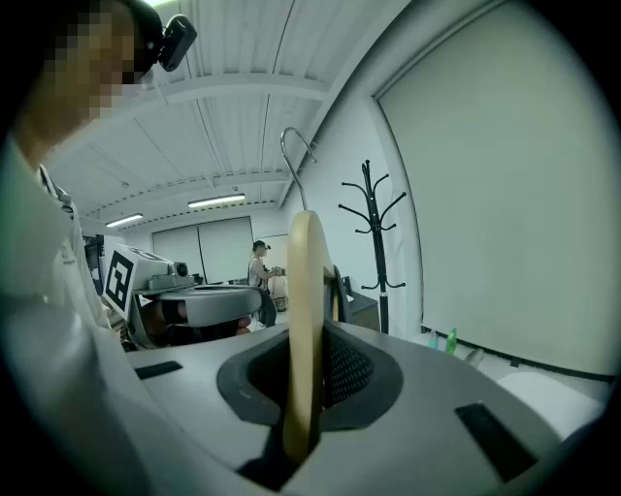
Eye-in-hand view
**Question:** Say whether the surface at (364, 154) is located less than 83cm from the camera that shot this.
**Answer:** no

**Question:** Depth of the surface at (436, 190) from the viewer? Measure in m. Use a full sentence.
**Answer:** From the viewpoint of this photo, the surface at (436, 190) is 0.767m away.

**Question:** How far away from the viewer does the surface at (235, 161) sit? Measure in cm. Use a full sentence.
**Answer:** The distance from the camera to the surface at (235, 161) is 218.7cm.

